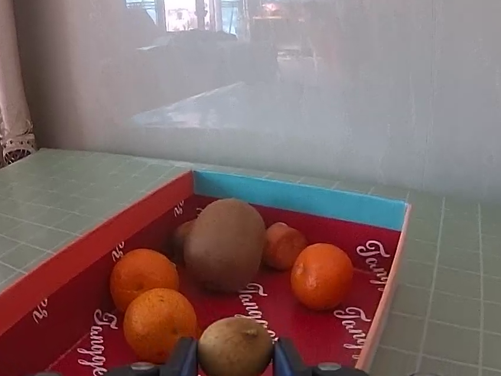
**Does the kiwi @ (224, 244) come in narrower than 0.098 meters?**
yes

**Given that the kiwi won't move, must the box @ (57, 318) go left or right to reach it?**
right

**Find the mandarin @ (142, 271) in the image. Is the box @ (57, 318) to the right or left of it?**
left

**For the box @ (57, 318) to reach the kiwi, which vertical direction in the image does it need to move?**
up

